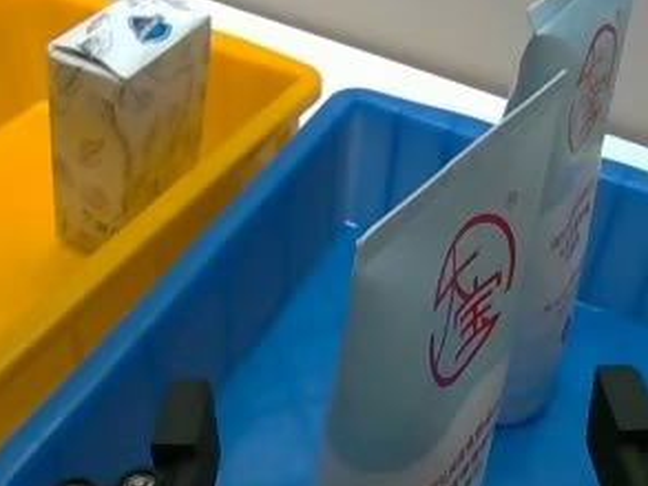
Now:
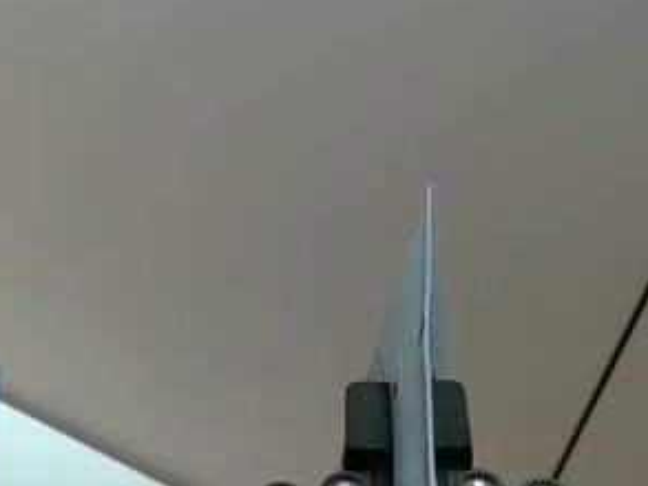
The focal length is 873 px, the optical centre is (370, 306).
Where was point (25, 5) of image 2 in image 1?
out of view
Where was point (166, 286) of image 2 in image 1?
out of view
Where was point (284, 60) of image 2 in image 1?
out of view
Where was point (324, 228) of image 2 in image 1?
out of view
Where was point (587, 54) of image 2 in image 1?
out of view
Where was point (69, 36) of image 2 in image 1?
out of view
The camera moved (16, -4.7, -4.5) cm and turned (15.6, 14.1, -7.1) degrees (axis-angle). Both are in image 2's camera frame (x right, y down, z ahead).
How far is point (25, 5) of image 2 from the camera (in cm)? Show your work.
Match in image 1: out of view, so can't triangulate
Depth by eye: about 43.4 cm
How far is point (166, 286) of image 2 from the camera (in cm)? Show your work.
Match in image 1: out of view, so can't triangulate
Depth by eye: about 47.3 cm
